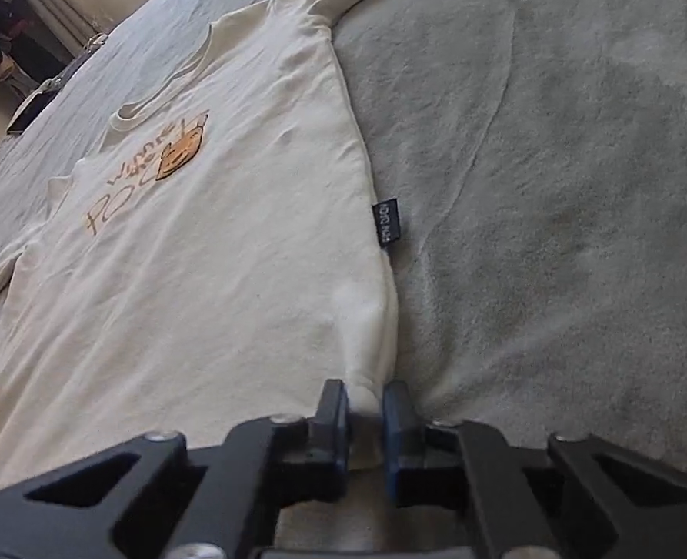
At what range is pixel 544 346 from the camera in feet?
0.47

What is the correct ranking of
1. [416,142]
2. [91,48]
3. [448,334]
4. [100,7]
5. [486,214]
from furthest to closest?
[100,7] → [91,48] → [416,142] → [486,214] → [448,334]

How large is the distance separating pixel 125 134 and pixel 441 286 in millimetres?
449

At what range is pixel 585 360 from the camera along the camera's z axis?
0.440 feet

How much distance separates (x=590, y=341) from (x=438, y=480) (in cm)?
6.9

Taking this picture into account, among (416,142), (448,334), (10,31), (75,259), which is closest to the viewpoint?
(448,334)

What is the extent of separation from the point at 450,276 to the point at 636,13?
0.14 m

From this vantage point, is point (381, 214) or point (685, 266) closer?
point (685, 266)

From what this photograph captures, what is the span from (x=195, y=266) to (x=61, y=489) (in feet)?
0.69

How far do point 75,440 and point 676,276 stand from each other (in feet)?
0.85

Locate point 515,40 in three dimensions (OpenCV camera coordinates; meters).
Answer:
(0.078, -0.109, 0.237)

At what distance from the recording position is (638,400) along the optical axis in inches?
4.67

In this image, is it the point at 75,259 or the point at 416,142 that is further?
the point at 75,259

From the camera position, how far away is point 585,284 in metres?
0.15

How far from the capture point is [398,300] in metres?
0.19

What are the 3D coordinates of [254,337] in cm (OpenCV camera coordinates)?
(-3.4, 2.2, 21.5)

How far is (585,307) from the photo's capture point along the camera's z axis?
0.470 feet

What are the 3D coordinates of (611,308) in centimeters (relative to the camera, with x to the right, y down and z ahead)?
(7.0, 0.8, 13.8)

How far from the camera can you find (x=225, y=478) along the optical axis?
0.08m

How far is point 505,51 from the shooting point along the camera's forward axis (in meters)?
0.24

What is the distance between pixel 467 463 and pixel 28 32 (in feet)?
9.77

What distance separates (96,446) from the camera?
9.15 inches

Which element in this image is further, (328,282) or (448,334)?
(328,282)
